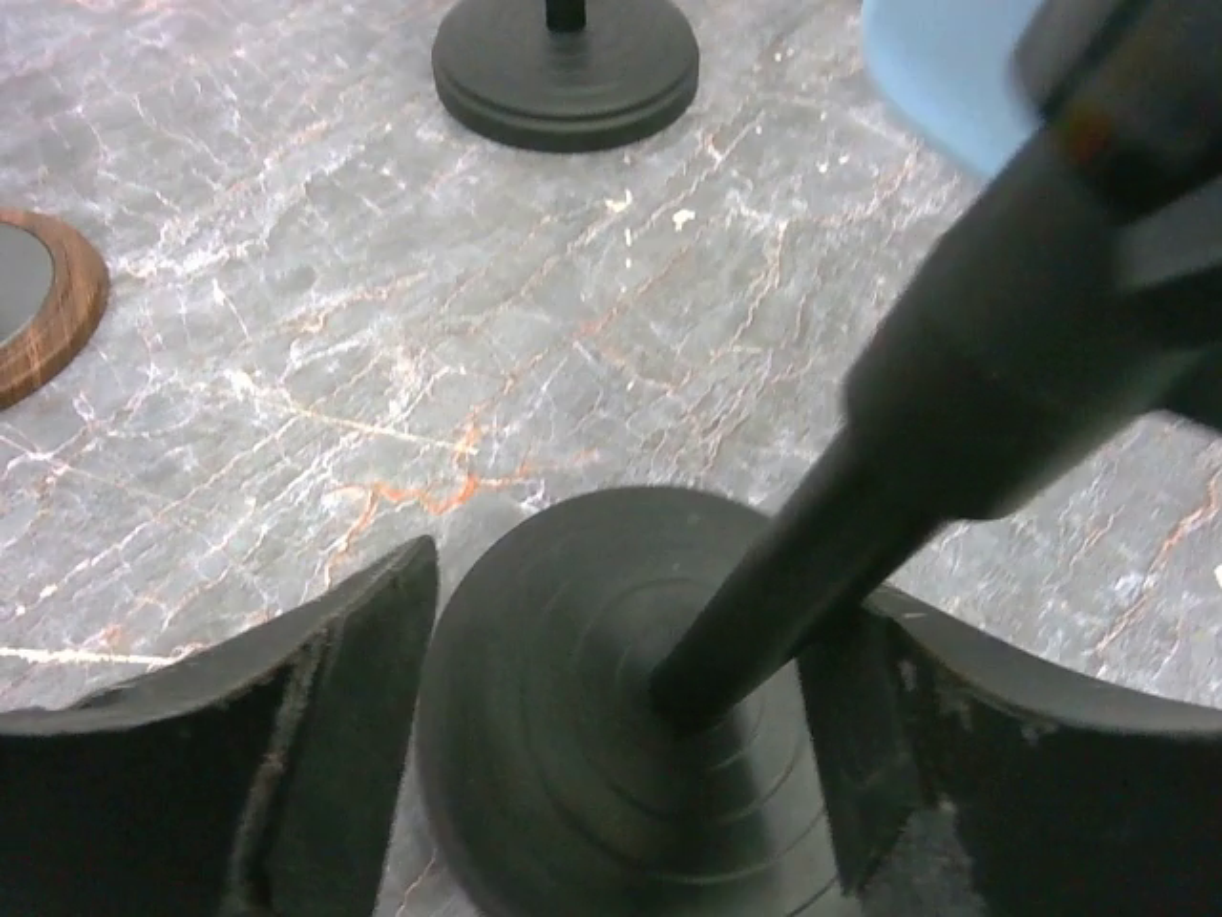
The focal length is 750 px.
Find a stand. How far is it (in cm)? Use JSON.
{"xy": [558, 75], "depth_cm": 29.2}
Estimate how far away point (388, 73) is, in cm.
31.7
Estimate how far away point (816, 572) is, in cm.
9.7
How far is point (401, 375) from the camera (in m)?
0.23
